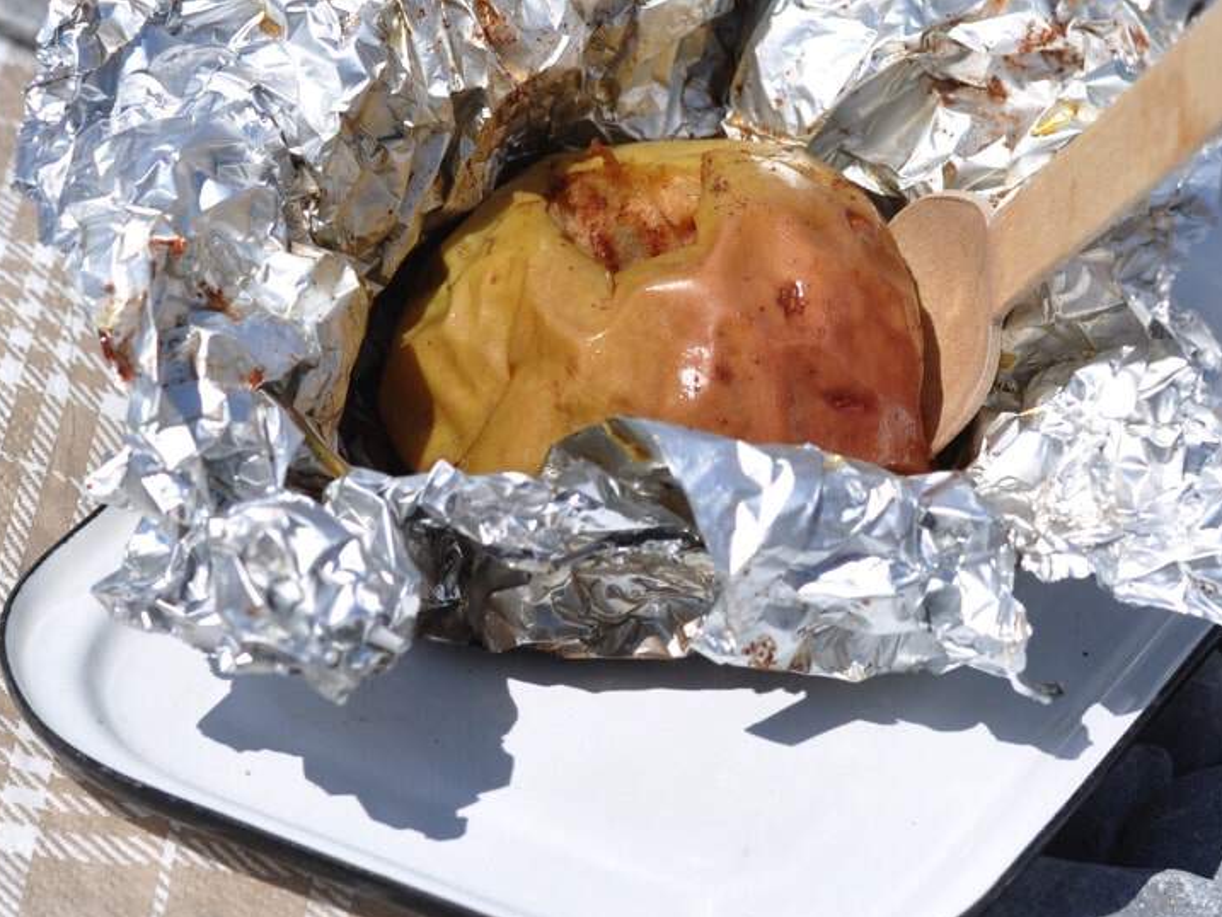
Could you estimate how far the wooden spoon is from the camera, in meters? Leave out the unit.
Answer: 0.495
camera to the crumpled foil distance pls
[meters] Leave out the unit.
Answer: 0.553
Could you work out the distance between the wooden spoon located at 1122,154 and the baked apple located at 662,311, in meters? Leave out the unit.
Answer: 0.069
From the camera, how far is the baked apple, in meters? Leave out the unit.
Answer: 0.515
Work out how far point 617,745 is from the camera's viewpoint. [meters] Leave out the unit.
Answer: 0.502
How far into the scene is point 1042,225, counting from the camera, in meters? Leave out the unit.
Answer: 0.511
